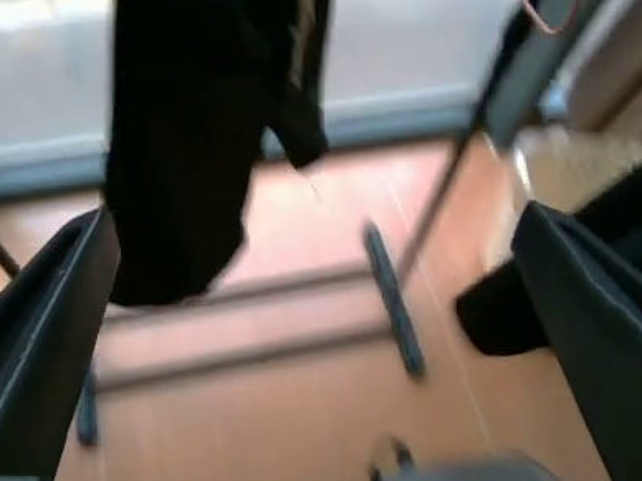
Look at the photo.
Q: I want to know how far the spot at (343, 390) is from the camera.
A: about 1.31 m
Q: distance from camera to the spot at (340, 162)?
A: about 1.65 m
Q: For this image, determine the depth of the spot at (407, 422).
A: about 1.27 m
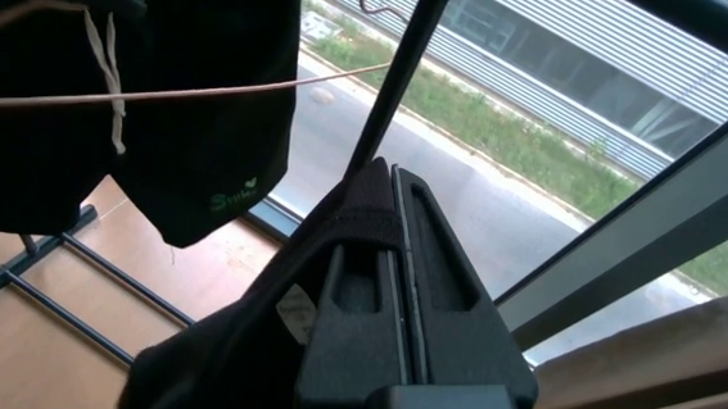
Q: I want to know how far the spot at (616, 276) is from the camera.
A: about 0.86 m
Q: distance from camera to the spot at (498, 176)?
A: about 1.13 m
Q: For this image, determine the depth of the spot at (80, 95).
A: about 0.48 m
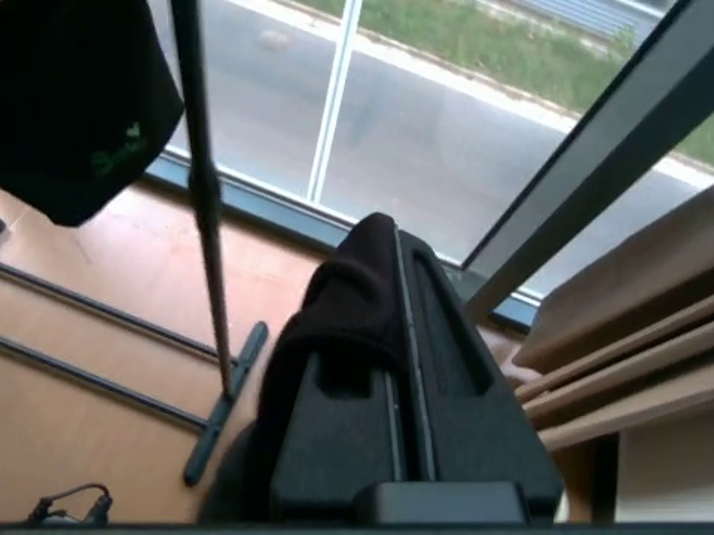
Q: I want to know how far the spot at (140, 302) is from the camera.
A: about 1.27 m
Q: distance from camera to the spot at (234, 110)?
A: about 1.30 m
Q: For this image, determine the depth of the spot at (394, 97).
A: about 1.13 m
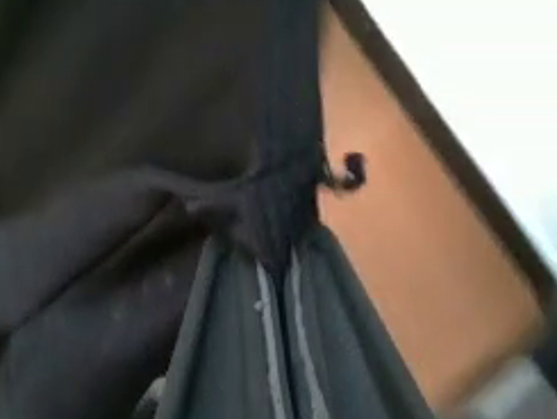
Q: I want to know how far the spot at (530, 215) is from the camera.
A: about 1.57 m
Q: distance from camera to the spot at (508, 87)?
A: about 1.45 m
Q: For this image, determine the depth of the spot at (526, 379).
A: about 0.46 m
